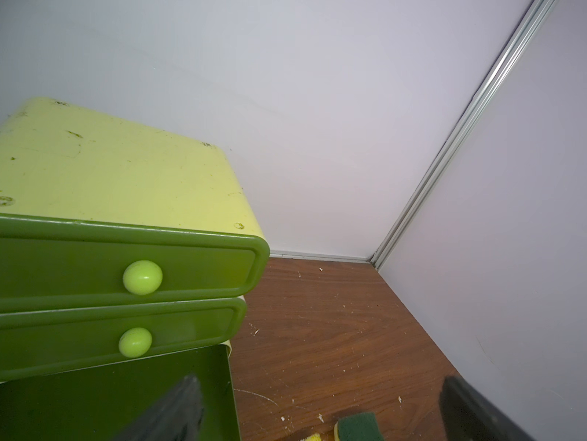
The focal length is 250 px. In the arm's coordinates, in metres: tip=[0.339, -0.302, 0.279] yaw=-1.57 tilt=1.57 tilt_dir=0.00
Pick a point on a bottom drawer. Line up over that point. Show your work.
Bottom drawer: pixel (82, 405)
Going straight down, the gripper lands at: (282, 430)
Gap right in the picture ~ -0.144 m
Gap up in the picture ~ 0.080 m
Picture right, in the arm's axes = (cos(yaw), sin(yaw)) = (cos(-1.57), sin(-1.57)) = (0.001, -1.000)
Picture up, in the arm's axes = (-sin(yaw), cos(yaw)) = (1.000, 0.001)
Move = gap right * picture right + gap up * picture up = -0.144 * (0.001, -1.000) + 0.080 * (1.000, 0.001) = (0.080, 0.144) m
Goal = tip + move = (0.339, -0.302) + (0.080, 0.144) = (0.419, -0.158) m
Distance to move = sqrt(0.080**2 + 0.144**2) = 0.165 m
Already lined up (within 0.02 m)? 0.165 >= 0.02, so no
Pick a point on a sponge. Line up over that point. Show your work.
Sponge: pixel (356, 427)
Going straight down, the gripper lands at: (282, 430)
Gap right in the picture ~ 0.166 m
Gap up in the picture ~ 0.127 m
Picture right, in the arm's axes = (cos(yaw), sin(yaw)) = (cos(-1.57), sin(-1.57)) = (0.001, -1.000)
Picture up, in the arm's axes = (-sin(yaw), cos(yaw)) = (1.000, 0.001)
Move = gap right * picture right + gap up * picture up = 0.166 * (0.001, -1.000) + 0.127 * (1.000, 0.001) = (0.127, -0.166) m
Goal = tip + move = (0.339, -0.302) + (0.127, -0.166) = (0.466, -0.468) m
Distance to move = sqrt(0.127**2 + (-0.166)**2) = 0.209 m
Already lined up (within 0.02 m)? 0.209 >= 0.02, so no
